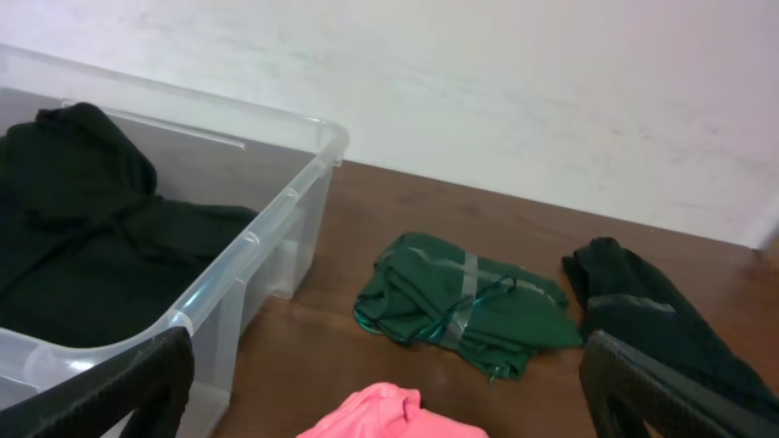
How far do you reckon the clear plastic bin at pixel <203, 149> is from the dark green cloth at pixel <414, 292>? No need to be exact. 0.24 m
